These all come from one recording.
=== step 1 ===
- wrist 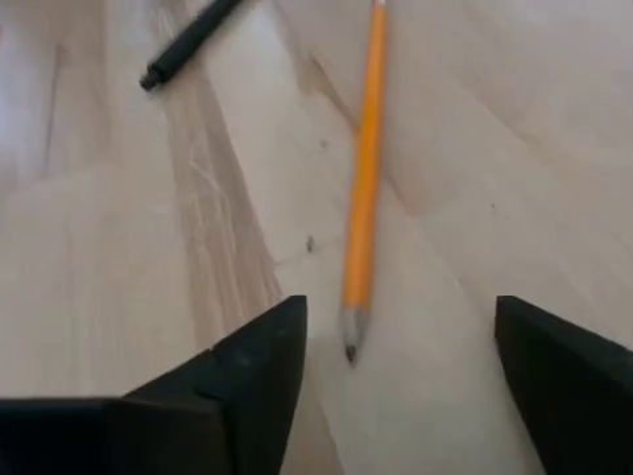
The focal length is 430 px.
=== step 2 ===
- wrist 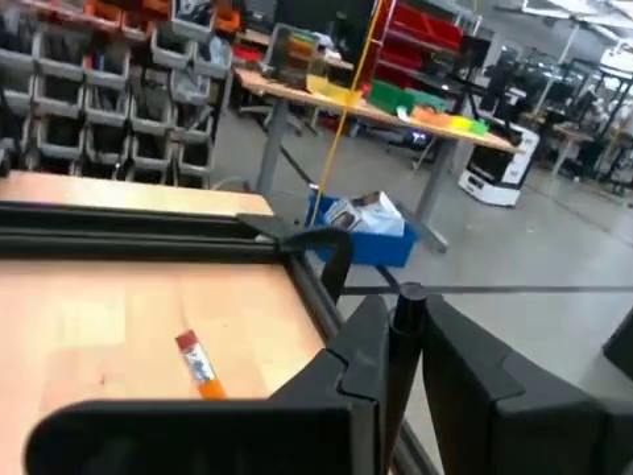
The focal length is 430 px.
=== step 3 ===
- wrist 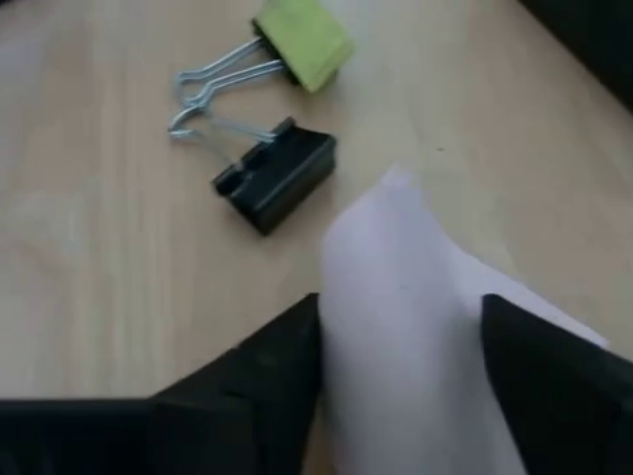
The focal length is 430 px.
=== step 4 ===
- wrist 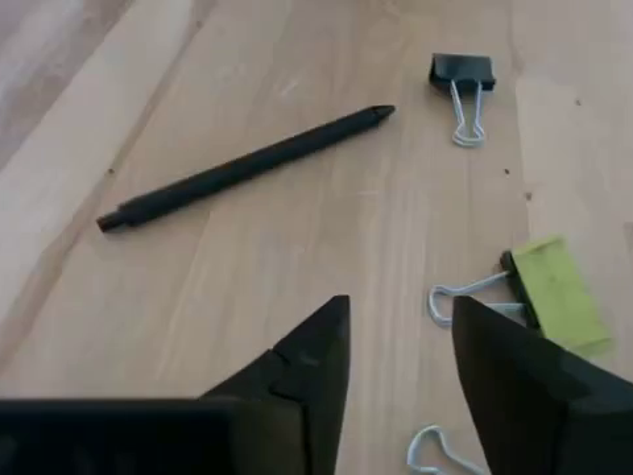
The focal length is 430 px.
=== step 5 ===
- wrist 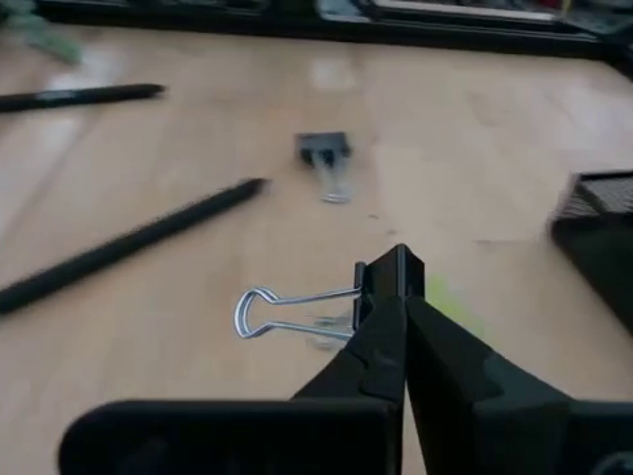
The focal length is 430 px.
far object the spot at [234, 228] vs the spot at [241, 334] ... The spot at [234, 228]
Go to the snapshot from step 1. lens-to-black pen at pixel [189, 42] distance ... 21.2 centimetres
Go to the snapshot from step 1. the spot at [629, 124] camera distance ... 13.8 centimetres
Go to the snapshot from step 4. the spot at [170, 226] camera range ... 18.5 centimetres
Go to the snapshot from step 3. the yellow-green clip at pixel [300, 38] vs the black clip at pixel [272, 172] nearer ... The black clip
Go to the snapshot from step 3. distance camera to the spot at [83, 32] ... 13.8 centimetres
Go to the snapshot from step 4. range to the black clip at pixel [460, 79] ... 22.0 centimetres
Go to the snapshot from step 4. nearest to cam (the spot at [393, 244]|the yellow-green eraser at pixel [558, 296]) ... The yellow-green eraser at pixel [558, 296]
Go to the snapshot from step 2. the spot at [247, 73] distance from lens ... 208.5 centimetres
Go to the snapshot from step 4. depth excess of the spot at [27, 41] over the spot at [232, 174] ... 5.7 centimetres
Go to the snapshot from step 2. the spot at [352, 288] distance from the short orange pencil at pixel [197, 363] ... 180.2 centimetres
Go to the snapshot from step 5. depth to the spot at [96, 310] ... 19.0 centimetres
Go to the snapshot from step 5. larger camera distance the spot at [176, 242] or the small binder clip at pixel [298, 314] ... The spot at [176, 242]
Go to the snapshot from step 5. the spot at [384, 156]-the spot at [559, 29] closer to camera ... The spot at [384, 156]
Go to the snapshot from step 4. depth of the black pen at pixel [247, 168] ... 19.4 centimetres
